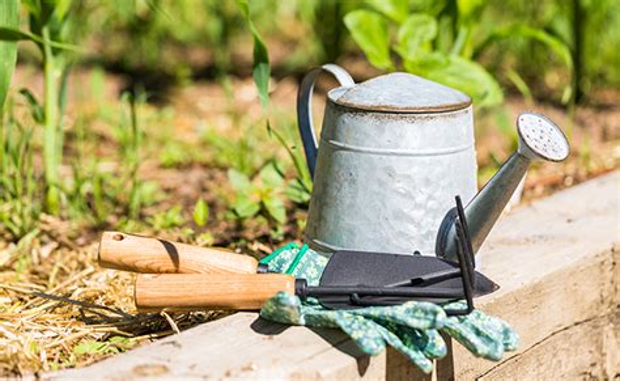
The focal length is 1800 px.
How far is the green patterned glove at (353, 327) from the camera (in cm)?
142.1
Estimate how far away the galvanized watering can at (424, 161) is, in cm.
150.1
